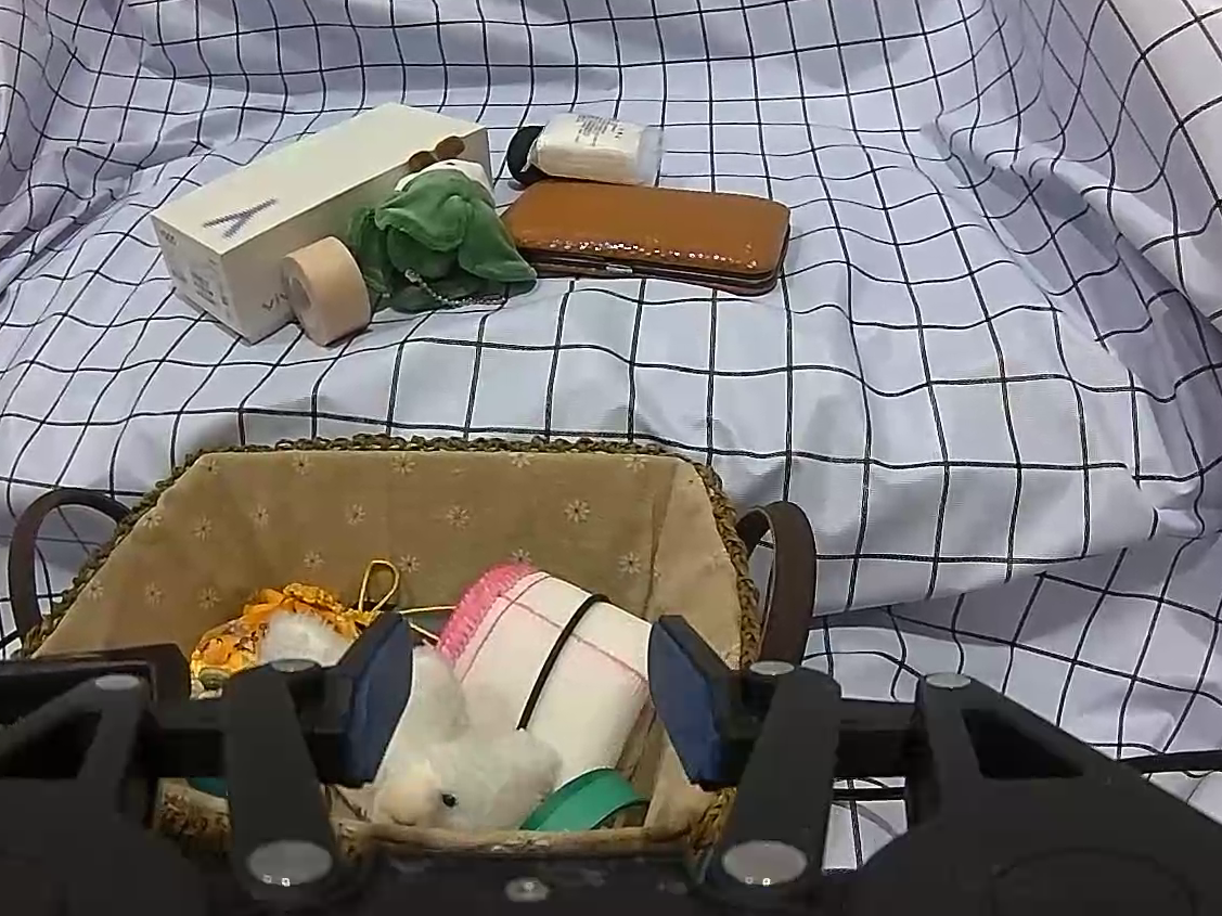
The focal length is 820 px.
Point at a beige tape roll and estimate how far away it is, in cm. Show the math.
Pixel: (325, 291)
Edge pixels: (307, 246), (345, 338)
Span in pixels = sqrt((345 - 307)^2 + (338 - 246)^2) = 100 px
True span ≈ 4.7 cm
Distance from the camera = focal length * true span / span in pixels = 820 * 4.7 / 100 = 38.5 cm
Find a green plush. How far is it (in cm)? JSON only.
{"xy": [440, 229], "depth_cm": 37.1}
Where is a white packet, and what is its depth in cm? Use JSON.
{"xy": [599, 144], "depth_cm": 42.8}
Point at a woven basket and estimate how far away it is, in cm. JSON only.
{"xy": [446, 452], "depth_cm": 32.9}
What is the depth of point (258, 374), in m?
0.368
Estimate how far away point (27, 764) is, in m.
0.068
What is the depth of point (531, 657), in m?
0.260
